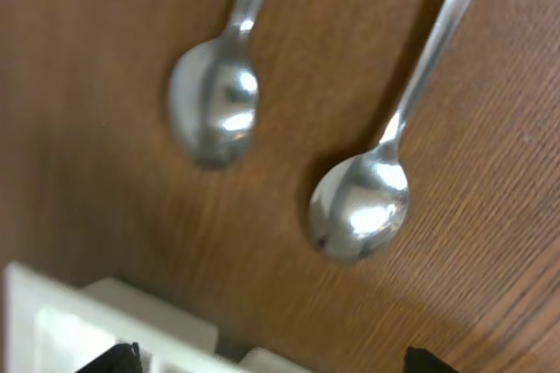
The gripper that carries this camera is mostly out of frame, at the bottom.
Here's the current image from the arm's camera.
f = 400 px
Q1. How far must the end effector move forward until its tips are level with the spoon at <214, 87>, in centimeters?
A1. 11.6 cm forward.

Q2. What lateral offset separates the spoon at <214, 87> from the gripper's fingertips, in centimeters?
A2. About 2.4 cm left.

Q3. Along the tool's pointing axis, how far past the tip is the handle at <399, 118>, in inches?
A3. About 4.0 in along the axis.

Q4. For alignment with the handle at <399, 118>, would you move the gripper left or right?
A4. Right, as far as I can tell.

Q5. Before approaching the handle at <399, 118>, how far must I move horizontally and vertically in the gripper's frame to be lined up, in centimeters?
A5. The gripper should go 5.6 cm right and 4.0 cm up.

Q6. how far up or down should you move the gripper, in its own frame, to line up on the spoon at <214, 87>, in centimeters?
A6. The gripper's vertical error to the spoon at <214, 87>, expressed in its own frame, is 5.1 cm up.

